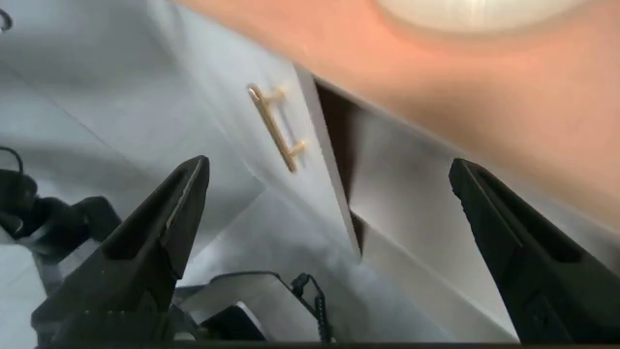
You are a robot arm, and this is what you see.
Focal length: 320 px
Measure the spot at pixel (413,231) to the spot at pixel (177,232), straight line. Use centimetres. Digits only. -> 44.9
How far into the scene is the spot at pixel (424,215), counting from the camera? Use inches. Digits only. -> 19.4
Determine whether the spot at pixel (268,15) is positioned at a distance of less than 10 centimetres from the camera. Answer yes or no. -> No.
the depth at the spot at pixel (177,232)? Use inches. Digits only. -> 3.6
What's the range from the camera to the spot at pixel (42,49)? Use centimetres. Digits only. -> 50.4
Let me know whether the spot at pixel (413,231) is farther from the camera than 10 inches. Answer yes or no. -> Yes.
